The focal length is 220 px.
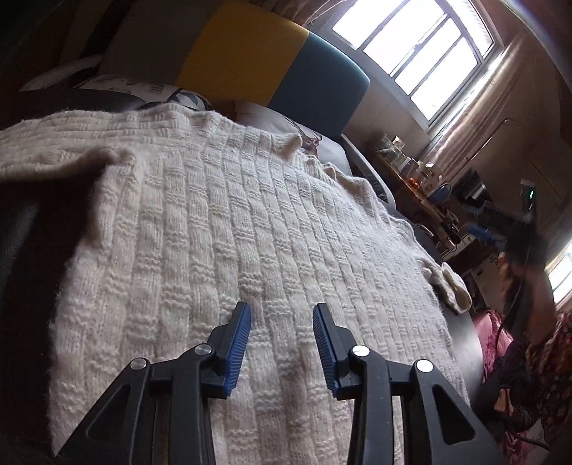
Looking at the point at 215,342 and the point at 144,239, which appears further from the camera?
the point at 144,239

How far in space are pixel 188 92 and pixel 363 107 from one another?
99.7 cm

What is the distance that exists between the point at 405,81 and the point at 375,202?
1330 millimetres

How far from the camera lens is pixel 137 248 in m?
0.106

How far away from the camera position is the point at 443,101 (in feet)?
3.453

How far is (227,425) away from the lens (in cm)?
7.9

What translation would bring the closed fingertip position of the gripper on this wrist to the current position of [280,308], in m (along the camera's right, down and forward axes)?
(-0.001, 0.003, 0.011)

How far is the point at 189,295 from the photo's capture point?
112 mm

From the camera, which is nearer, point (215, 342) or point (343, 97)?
point (215, 342)

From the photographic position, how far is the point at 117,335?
0.251 ft

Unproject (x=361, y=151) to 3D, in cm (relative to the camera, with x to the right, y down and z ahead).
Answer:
(50.7, -63.5, 125.7)

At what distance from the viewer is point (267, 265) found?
6.25 inches

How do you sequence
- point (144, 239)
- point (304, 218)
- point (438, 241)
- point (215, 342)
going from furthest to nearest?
point (438, 241) > point (304, 218) > point (144, 239) > point (215, 342)

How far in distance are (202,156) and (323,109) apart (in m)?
0.831

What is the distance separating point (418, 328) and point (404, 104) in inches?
58.66

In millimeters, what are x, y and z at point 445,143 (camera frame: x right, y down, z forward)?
(1164, -760, 1116)

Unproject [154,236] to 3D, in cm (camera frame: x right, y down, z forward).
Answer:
(-7.8, -0.9, 11.7)

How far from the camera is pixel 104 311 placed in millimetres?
77

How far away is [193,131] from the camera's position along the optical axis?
0.209m

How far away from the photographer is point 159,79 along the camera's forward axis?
0.531 m

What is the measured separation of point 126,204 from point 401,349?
0.870ft

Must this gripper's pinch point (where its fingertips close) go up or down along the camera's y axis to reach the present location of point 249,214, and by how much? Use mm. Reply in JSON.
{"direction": "up", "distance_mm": 65}

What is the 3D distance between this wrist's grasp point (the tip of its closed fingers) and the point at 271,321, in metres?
0.012

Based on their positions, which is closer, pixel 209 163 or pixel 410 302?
pixel 209 163

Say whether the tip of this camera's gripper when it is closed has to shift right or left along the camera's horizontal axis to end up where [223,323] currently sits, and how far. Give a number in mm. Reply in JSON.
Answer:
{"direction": "left", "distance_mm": 32}

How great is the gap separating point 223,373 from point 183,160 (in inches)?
6.99

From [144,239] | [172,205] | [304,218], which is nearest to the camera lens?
[144,239]
